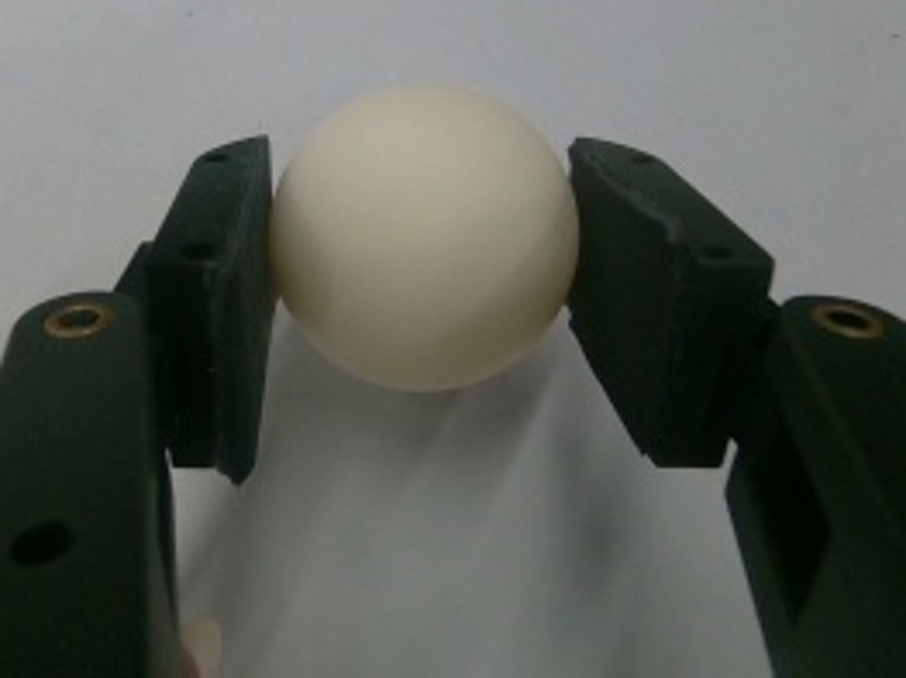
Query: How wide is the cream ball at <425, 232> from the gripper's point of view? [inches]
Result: 1.4 in.
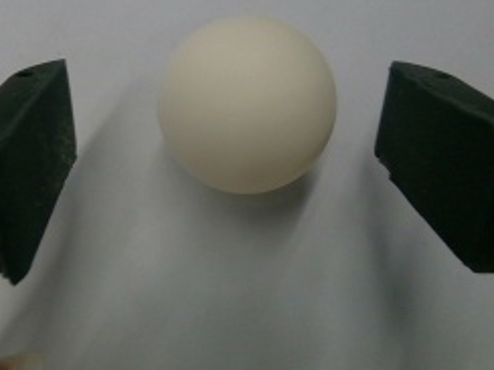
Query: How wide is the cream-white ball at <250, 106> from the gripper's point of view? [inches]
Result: 1.5 in.
